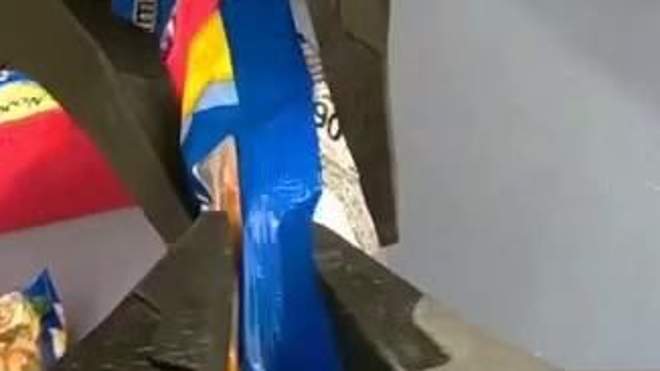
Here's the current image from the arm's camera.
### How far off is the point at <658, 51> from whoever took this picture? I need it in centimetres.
25.2 centimetres

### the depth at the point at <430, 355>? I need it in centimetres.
6.6 centimetres

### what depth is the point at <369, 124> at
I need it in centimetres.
13.1 centimetres

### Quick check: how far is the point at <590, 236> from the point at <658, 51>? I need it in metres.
0.080 metres

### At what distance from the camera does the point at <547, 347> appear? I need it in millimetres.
201 millimetres

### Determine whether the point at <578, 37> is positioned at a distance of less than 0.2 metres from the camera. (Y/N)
N

